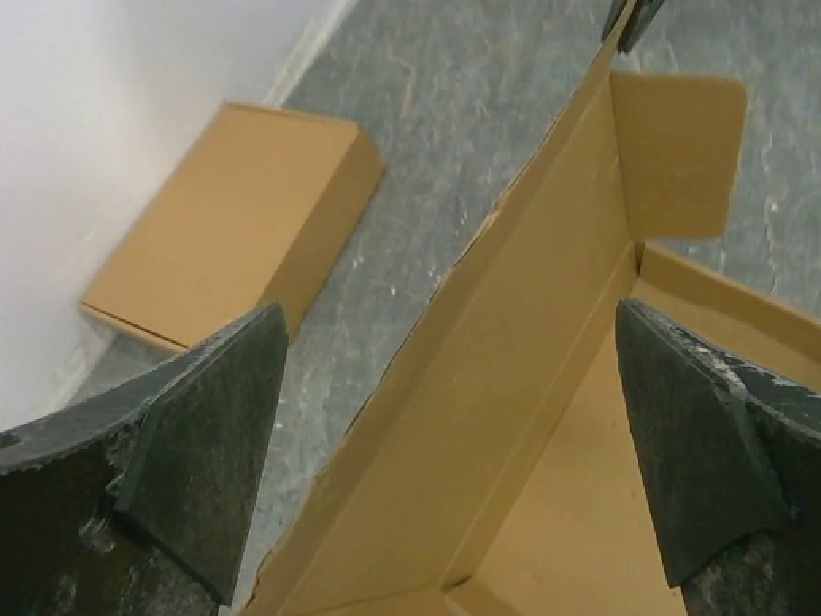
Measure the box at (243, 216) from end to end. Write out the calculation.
Actual size ~ 26.1 cm
Edges: (169, 348), (302, 113)
Size in the image = sqrt((302 - 169)**2 + (348 - 113)**2) = 270 px
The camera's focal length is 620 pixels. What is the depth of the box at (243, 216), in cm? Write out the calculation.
Distance from the camera = focal length * actual size / size in the image = 620 * 26.1 / 270 = 59.9 cm
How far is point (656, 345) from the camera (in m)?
0.116
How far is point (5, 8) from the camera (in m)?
0.477
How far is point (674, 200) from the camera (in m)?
0.339
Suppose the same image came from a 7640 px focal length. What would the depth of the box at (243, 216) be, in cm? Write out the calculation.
Distance from the camera = focal length * actual size / size in the image = 7640 * 26.1 / 270 = 738.5 cm
